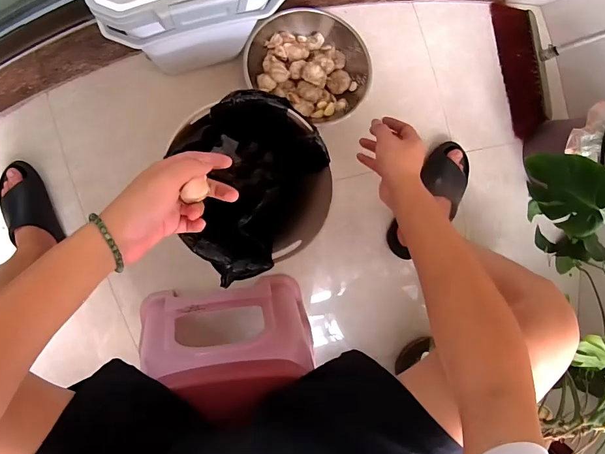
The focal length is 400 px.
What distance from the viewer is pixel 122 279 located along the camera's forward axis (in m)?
0.762

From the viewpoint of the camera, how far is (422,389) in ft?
1.344

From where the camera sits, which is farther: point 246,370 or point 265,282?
point 265,282

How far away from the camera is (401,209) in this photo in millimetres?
446

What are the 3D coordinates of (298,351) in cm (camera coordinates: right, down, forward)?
(-0.4, 18.9, 59.1)

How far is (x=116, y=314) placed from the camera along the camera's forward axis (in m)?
0.767

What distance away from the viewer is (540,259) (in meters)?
0.979

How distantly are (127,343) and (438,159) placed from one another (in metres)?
0.776

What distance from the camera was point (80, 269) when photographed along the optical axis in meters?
0.287

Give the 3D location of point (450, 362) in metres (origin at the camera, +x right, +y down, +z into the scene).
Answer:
(0.145, 0.123, 0.351)

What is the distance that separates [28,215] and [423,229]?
691mm

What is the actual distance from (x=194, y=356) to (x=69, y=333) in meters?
0.364

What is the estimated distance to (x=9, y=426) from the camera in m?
0.297

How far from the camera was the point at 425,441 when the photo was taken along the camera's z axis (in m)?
0.374

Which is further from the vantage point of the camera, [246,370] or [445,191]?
[445,191]

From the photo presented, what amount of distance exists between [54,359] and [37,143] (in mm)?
472

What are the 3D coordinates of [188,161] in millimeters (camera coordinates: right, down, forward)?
(-101, -61, 351)

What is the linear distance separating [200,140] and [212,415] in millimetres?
341

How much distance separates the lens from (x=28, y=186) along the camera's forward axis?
64.4cm

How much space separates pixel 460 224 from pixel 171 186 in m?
0.783
